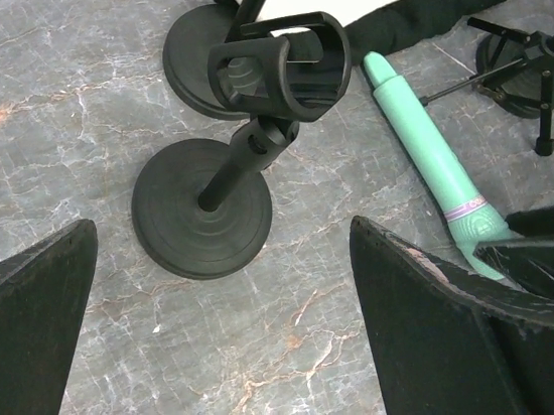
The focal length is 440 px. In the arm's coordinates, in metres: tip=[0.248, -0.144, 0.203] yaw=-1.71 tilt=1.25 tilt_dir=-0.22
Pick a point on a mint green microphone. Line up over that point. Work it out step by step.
Mint green microphone: pixel (473, 219)
Spot straight below the gripper: (156, 287)
Offset right in the image ≈ 0.263 m
Offset up in the image ≈ 0.060 m
Image right, in the arm's axes = (cos(yaw), sin(yaw)) = (cos(-1.71), sin(-1.71)) = (-0.139, -0.990)
Image up, in the arm's axes = (-sin(yaw), cos(yaw)) = (0.990, -0.139)
Move = offset right × image right + offset up × image up = 0.263 × (-0.139, -0.990) + 0.060 × (0.990, -0.139) = (0.023, -0.269) m
Goal = tip + move = (0.248, -0.144) + (0.023, -0.269) = (0.271, -0.413) m
Length of the move = √(0.023² + (-0.269)²) = 0.270 m
Lined up before the move (within 0.02 m)? 0.270 ≥ 0.02, so no
